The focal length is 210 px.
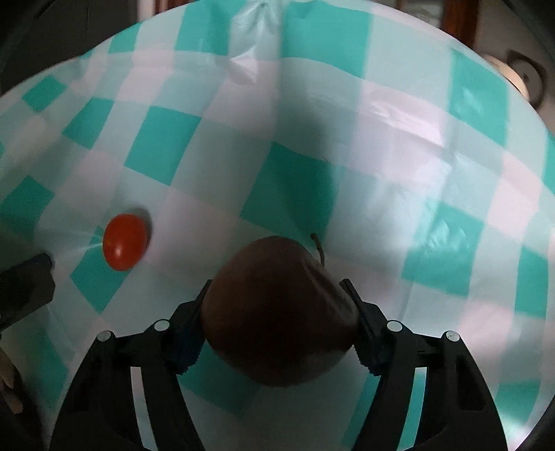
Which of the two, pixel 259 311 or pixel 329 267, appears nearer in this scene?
pixel 259 311

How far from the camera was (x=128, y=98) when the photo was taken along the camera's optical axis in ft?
0.40

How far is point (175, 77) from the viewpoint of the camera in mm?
119

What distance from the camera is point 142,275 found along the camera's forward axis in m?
0.12

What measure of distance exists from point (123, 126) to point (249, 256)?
156mm

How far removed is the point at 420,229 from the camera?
0.10m

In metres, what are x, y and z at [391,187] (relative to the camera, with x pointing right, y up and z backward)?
(0.061, 0.024, -0.103)

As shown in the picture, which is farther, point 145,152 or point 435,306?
point 145,152

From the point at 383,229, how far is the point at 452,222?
0.05 meters

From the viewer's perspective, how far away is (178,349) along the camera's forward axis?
6.5 centimetres

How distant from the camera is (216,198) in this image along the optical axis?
128 mm

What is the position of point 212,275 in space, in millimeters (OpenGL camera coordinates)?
(-38, -26, -119)

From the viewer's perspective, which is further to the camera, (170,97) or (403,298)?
(170,97)

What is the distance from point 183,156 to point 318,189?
0.297 ft

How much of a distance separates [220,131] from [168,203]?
0.190 ft

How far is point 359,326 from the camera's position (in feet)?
0.27

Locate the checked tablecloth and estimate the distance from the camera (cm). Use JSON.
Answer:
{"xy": [347, 139], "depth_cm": 10.1}

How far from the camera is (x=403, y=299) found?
0.337 ft
